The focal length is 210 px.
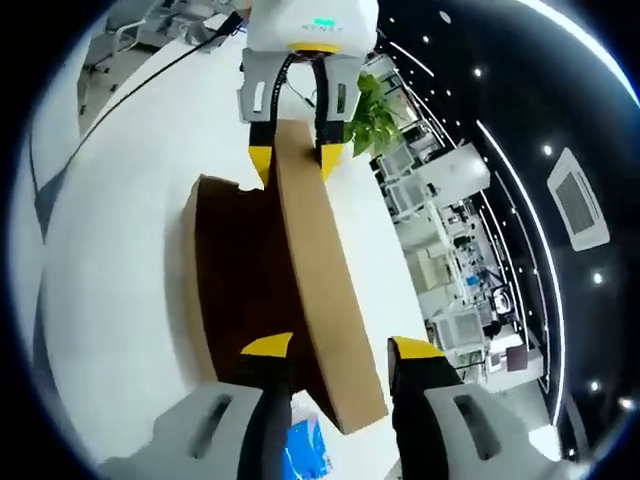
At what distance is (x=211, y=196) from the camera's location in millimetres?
254

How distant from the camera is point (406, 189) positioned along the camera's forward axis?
2870 mm

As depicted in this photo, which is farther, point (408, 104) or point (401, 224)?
point (408, 104)

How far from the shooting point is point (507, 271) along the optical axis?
415.1cm

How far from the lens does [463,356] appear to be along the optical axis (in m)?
2.671

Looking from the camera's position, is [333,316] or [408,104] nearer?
[333,316]

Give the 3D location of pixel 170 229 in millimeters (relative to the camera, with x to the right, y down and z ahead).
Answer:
(-244, -20, 243)

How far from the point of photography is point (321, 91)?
144 millimetres

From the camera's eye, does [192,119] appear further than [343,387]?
Yes

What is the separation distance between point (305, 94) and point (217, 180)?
934mm

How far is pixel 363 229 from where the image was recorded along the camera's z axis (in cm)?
73.9

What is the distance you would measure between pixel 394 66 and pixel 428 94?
1.673m

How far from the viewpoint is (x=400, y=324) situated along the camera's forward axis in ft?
2.269

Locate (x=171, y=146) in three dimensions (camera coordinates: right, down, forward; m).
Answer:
(-0.301, -0.178, 0.271)

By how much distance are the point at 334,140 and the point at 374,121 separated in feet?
1.670

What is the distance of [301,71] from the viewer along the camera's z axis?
1.039 m

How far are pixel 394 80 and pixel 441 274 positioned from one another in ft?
19.702

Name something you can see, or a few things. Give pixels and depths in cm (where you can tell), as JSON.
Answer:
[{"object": "blue soft packet", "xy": [305, 445]}, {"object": "tan cardboard shoe box", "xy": [235, 270], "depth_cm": 30.0}, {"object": "white table", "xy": [110, 250]}, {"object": "black cable", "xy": [141, 85]}, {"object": "green plant", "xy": [372, 125], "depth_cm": 58.4}]
